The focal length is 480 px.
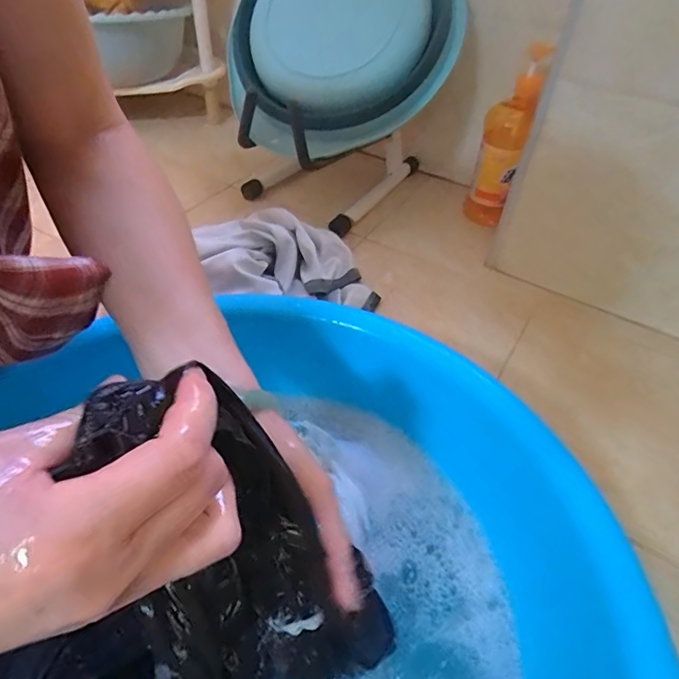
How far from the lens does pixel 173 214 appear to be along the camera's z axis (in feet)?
1.04

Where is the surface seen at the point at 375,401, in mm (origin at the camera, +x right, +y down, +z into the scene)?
(34, 57, 443)

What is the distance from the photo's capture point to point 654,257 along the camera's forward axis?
0.64 m

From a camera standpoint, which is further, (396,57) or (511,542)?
(396,57)

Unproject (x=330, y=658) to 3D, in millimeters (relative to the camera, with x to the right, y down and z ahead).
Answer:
(-4, 165, 250)

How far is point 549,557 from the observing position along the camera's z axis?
0.33 meters

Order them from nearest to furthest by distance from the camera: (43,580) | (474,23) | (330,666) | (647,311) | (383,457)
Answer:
(43,580)
(330,666)
(383,457)
(647,311)
(474,23)

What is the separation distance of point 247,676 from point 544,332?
0.57m

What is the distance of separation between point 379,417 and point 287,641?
0.756 ft

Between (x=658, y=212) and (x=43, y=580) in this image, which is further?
(x=658, y=212)

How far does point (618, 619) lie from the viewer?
26.7 cm

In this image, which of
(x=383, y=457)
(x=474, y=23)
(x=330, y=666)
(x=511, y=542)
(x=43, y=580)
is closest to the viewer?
(x=43, y=580)

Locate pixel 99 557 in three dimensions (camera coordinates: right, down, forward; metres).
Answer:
(-0.072, 0.065, 0.145)

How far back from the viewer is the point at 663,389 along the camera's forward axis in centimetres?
59.8

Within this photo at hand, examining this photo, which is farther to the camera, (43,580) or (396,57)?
(396,57)

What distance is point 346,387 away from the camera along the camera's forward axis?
0.45m

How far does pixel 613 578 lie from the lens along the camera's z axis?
0.28 meters

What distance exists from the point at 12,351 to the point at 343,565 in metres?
0.24

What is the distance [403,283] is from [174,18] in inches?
28.01

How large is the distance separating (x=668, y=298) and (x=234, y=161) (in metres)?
0.80

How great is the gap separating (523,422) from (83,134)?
1.144 ft

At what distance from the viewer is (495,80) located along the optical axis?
0.77 m

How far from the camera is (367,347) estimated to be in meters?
0.43
